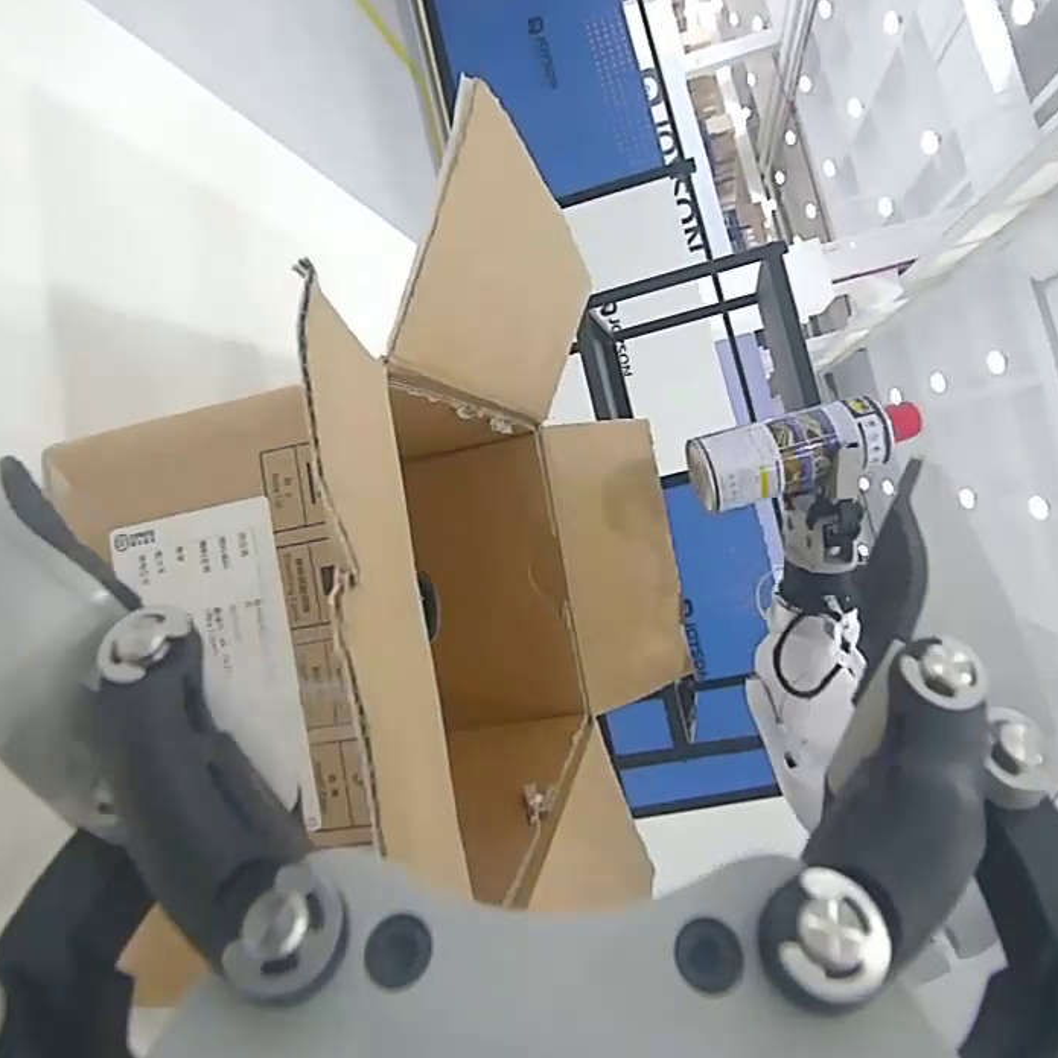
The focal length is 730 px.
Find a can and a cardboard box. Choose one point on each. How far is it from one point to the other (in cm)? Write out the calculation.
Can: at (787, 455), depth: about 58.0 cm
Cardboard box: at (550, 527), depth: about 54.5 cm
Offset across the image: about 19.6 cm
Depth offset = 58.0 - 54.5 = 3.5 cm
Total distance = sqrt(offset across the image^2 + depth offset^2) = sqrt(19.6^2 + 3.5^2) = 19.9 cm
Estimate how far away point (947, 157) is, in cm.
523.9
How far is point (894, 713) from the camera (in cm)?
7.8
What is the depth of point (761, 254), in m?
1.212
